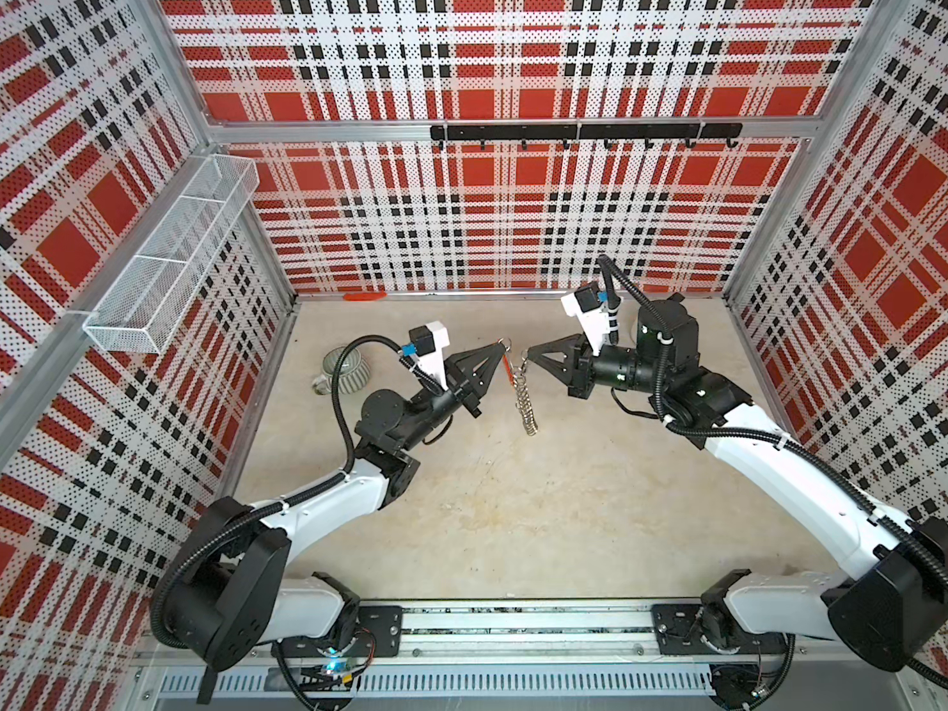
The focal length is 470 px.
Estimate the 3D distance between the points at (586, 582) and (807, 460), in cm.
46.4
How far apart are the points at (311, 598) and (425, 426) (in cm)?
25.0
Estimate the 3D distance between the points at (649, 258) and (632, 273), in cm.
6.0
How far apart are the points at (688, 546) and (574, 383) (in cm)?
44.7
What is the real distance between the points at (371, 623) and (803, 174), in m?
1.18
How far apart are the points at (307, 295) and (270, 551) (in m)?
0.98
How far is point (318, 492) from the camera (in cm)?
52.9
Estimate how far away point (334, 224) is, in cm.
112.7
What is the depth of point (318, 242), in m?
1.16
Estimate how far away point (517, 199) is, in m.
1.08
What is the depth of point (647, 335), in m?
0.57
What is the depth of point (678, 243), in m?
1.18
